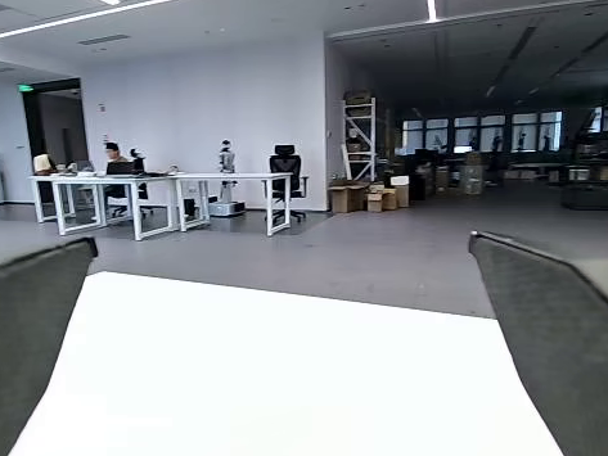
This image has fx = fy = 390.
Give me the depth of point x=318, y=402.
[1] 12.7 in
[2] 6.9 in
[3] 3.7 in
[1]
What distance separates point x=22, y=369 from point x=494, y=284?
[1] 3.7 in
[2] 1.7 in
[1]
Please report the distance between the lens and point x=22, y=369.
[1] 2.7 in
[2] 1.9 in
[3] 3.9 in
[1]
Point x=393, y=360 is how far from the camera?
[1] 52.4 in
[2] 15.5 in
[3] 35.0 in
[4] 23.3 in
[2]
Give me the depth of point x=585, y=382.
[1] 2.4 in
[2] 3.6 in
[1]
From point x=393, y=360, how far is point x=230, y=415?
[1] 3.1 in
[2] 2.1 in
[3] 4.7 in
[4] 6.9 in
[4]
